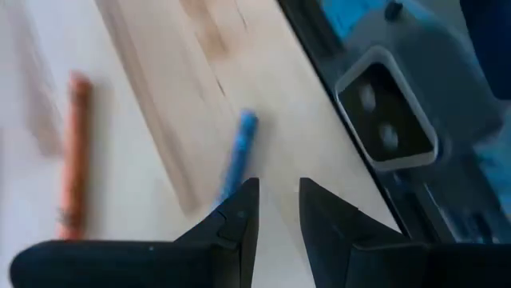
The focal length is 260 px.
**my fingertips and the blue crayon at <238, 156>: how far apart in cm? Round it. Just the number.**
3

